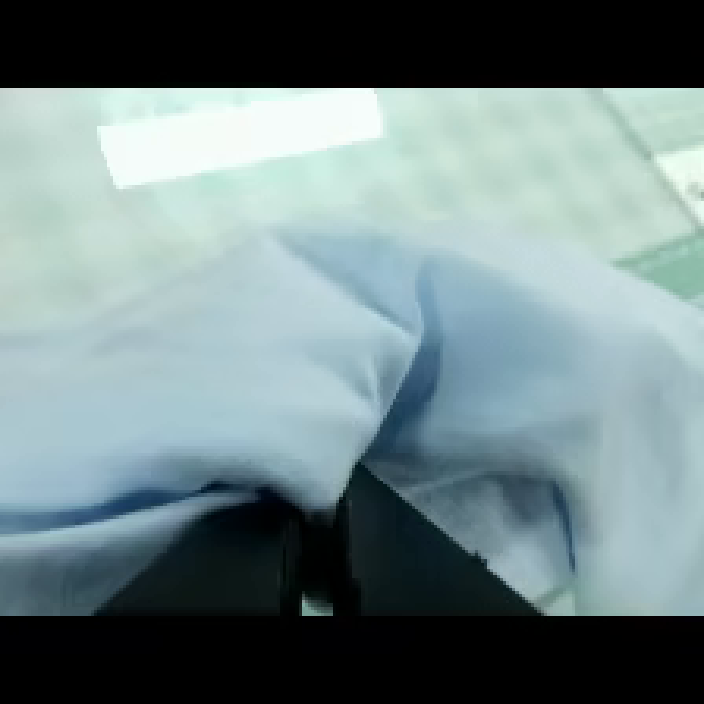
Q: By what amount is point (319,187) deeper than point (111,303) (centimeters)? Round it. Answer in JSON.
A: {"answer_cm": 12}
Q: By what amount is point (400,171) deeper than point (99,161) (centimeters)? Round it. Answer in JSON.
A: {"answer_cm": 11}
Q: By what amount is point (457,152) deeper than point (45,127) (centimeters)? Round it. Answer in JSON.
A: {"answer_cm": 15}
